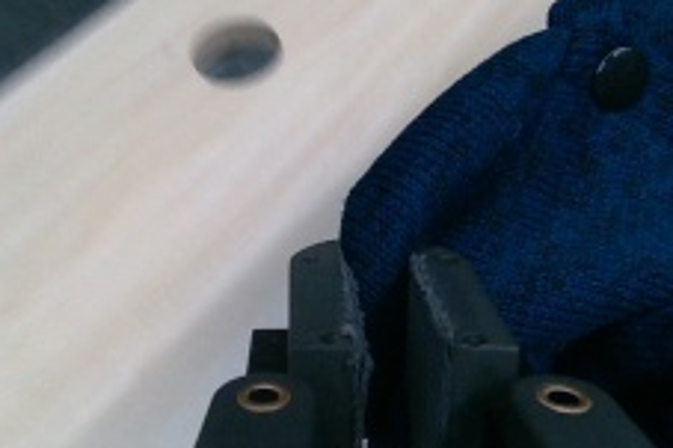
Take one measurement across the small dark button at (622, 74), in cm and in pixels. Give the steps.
Actual span ~ 1.3 cm
Endpoints: (605, 109), (635, 48)
Span in the image = sqrt((635 - 605)**2 + (109 - 48)**2) = 68 px
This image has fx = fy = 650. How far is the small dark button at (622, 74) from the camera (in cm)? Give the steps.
Distance = focal length * actual span / span in the image = 650 * 1.3 / 68 = 12.4 cm
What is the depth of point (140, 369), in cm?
27.3
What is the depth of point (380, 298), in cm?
10.0
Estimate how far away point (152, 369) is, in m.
0.273
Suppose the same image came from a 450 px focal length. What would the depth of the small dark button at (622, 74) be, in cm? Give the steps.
Distance = focal length * actual span / span in the image = 450 * 1.3 / 68 = 8.6 cm
